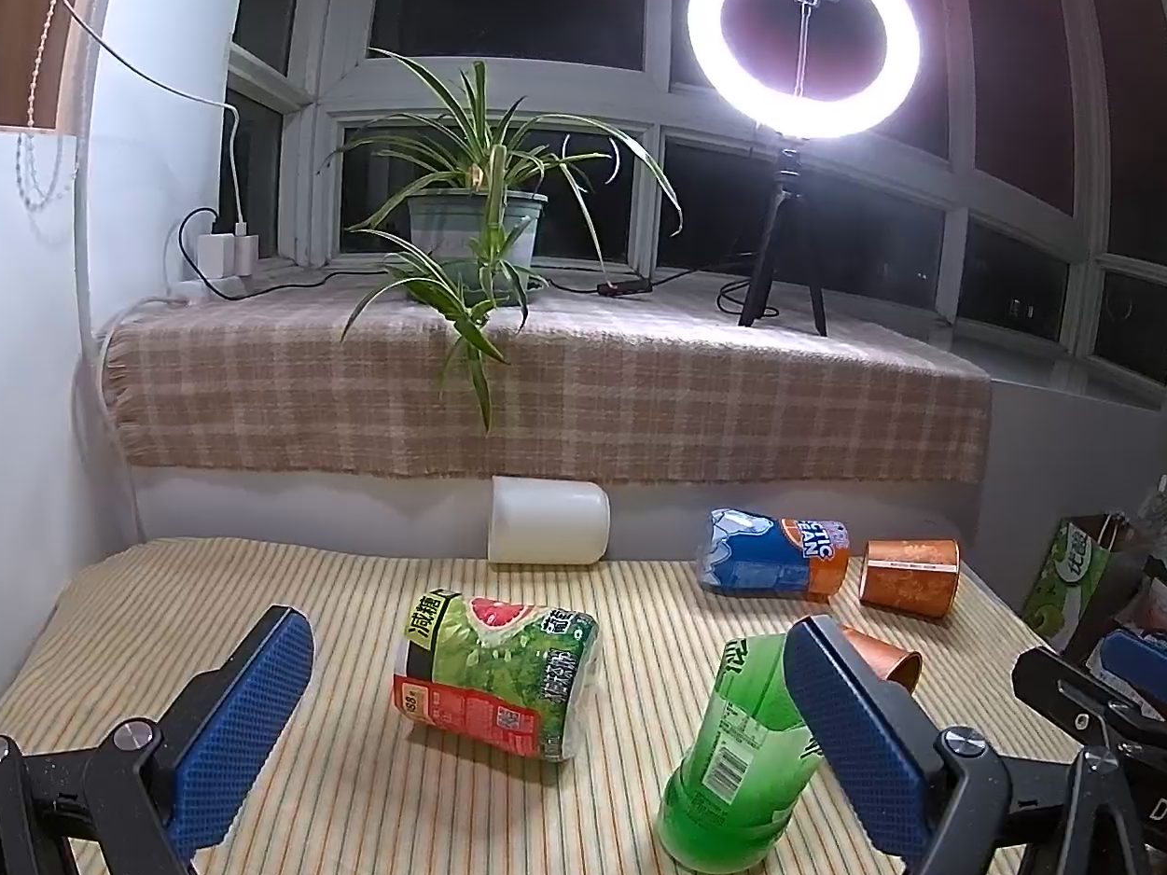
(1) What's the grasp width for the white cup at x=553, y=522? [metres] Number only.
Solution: 0.07
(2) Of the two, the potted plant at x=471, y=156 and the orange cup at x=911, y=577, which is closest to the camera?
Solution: orange cup
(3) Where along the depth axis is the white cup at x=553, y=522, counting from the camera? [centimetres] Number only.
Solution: 46
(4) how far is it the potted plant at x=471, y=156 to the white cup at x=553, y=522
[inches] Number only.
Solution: 15
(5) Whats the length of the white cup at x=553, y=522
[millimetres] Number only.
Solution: 97
